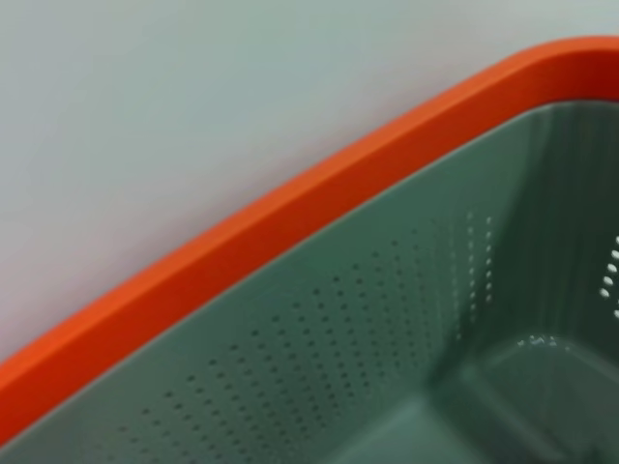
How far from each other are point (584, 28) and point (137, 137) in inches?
8.59

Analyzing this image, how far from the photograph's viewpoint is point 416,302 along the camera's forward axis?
28.4 centimetres

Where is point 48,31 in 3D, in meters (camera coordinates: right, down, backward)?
(-0.070, -0.056, -0.163)

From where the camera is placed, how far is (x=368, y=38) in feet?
0.723

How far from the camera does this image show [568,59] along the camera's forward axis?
0.745 feet

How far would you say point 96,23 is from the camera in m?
0.168

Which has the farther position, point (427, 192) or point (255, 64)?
point (427, 192)

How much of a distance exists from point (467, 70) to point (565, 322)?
16.2 centimetres

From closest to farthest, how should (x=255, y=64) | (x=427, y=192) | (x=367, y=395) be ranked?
(x=255, y=64)
(x=427, y=192)
(x=367, y=395)

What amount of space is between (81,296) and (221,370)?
2.38 inches

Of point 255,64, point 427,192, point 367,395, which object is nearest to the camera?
point 255,64

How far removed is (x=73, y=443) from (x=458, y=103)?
185 mm

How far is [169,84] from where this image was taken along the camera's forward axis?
0.190 meters

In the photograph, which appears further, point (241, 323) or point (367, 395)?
point (367, 395)

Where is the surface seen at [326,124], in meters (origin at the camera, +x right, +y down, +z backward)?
(0.009, -0.044, -0.233)

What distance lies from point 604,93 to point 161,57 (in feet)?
0.547

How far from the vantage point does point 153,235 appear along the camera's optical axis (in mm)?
221

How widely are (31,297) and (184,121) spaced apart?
8.4cm

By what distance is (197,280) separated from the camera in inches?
7.88

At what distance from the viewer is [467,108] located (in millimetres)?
224

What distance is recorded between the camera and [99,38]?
0.171 m

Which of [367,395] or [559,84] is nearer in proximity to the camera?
[559,84]

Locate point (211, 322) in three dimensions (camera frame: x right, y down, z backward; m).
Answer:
(-0.033, 0.032, -0.215)
